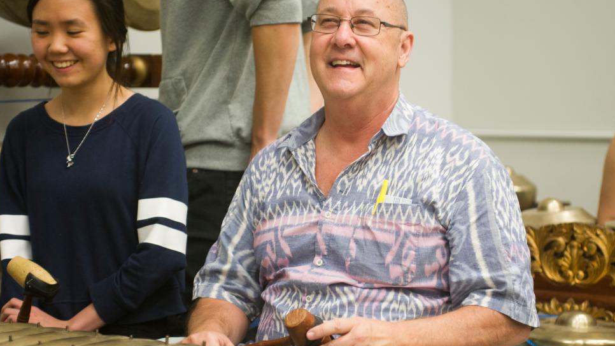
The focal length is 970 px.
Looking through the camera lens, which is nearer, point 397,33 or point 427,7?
point 397,33

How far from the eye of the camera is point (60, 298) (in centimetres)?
168

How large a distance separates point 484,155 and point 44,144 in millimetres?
786

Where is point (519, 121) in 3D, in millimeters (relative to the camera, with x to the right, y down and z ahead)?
(1068, -260, 4873)

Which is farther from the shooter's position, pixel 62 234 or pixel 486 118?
pixel 486 118

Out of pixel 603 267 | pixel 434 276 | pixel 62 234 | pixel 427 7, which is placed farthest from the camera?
pixel 427 7

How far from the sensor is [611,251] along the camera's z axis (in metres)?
2.37

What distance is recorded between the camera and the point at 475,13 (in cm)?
503

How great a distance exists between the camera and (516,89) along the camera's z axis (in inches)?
192

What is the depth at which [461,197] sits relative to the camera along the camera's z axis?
1.37 m

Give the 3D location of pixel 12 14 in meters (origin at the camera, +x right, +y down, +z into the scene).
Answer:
(-0.75, -0.40, 2.49)

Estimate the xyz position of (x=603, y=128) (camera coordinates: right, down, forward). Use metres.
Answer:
(1.41, -0.21, 4.58)

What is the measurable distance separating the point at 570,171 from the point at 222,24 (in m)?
3.02

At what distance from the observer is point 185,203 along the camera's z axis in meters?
1.67

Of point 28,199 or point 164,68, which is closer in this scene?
point 28,199

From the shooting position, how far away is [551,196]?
4853mm

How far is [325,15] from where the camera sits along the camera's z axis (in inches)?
58.6

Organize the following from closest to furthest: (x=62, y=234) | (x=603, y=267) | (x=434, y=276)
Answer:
(x=434, y=276), (x=62, y=234), (x=603, y=267)

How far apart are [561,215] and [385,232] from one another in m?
1.37

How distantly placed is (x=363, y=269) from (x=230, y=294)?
0.86 feet

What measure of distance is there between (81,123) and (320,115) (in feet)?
1.46

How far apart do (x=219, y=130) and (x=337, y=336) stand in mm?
705

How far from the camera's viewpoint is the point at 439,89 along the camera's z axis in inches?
198
